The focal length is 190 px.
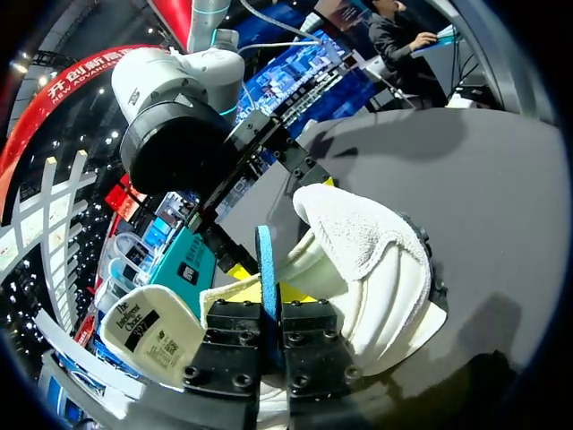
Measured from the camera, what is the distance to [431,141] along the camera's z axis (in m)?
0.184

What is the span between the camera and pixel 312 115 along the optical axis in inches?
83.37

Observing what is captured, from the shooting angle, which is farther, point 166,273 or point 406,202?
point 166,273

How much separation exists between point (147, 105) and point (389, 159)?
12.35 inches

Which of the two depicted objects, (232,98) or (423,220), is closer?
(423,220)

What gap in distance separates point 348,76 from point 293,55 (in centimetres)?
76.2

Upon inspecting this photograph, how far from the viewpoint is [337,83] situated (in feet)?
6.299

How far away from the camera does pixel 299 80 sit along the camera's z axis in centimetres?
188.8

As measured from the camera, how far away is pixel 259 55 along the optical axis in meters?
2.165

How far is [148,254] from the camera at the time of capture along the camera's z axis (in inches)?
156.37

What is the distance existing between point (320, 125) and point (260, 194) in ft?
1.187

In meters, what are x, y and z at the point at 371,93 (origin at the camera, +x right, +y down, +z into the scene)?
(1.251, -1.665, 2.005)

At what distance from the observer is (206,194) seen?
0.535 ft

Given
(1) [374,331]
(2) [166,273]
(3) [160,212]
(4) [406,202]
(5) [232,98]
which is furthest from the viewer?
(3) [160,212]

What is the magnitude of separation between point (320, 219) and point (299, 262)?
0.047m

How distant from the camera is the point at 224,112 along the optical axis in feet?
0.922

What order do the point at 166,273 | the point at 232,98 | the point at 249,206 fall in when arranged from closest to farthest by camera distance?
1. the point at 232,98
2. the point at 166,273
3. the point at 249,206

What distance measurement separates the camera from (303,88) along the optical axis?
6.423 ft

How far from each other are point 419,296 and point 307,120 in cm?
241.1

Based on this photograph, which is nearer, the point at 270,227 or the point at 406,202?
the point at 406,202

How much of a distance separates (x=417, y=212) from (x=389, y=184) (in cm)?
6.8

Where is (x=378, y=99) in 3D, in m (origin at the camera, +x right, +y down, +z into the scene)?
(1.494, -1.747, 2.223)

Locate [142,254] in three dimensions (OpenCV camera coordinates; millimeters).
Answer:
(-3567, 1049, 3896)
